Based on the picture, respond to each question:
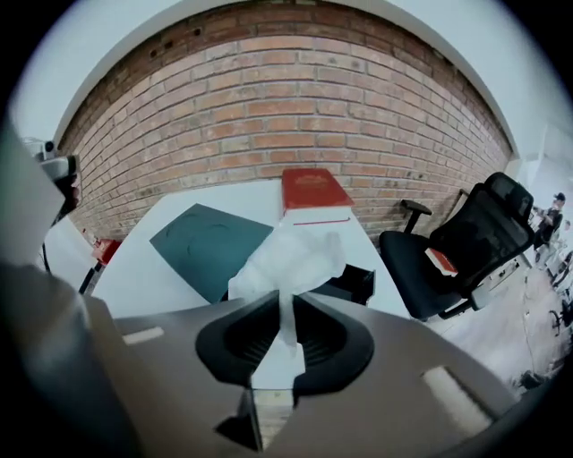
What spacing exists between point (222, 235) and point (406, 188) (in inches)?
35.96

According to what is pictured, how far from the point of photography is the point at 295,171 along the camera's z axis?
49.6cm

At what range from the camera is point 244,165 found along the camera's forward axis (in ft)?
1.681

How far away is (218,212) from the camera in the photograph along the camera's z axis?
27.9 centimetres

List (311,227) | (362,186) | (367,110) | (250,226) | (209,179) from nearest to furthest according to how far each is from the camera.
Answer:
(250,226), (311,227), (367,110), (209,179), (362,186)

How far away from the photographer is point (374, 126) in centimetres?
41.7

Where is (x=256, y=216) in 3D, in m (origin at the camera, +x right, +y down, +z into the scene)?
(-0.094, -0.030, 0.382)

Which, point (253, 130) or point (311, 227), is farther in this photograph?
point (253, 130)

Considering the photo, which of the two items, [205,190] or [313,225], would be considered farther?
[205,190]

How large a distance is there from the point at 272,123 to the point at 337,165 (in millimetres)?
314

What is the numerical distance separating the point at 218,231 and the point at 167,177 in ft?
1.853

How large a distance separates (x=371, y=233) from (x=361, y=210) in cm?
24.5

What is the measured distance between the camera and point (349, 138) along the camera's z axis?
1.495 feet

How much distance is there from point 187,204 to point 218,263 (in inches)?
16.71

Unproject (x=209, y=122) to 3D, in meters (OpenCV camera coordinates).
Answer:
(-0.290, -0.384, 0.381)

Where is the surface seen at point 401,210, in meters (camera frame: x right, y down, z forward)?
(0.725, -0.102, 0.723)

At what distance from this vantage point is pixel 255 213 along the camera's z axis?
1.285 ft

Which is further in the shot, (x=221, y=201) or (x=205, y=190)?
(x=205, y=190)

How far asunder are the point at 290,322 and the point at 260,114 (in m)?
0.563

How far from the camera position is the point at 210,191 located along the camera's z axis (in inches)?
20.37

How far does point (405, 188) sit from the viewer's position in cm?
61.4

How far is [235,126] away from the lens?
0.407 m

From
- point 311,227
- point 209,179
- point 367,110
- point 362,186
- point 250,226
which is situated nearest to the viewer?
point 250,226
